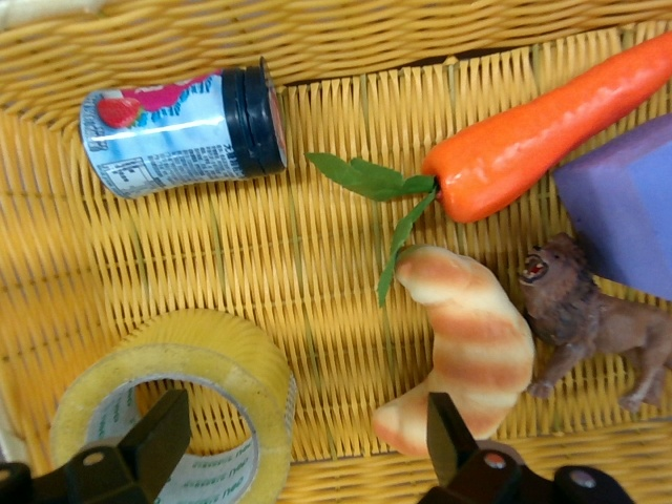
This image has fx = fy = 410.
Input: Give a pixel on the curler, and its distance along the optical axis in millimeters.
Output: I can't spot any curler.
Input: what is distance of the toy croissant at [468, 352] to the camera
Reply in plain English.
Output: Its depth is about 193 millimeters.
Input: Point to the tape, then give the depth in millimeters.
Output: [275, 389], 198 millimeters
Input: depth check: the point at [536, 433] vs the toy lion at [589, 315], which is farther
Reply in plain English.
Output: The point at [536, 433] is deeper.
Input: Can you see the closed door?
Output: no
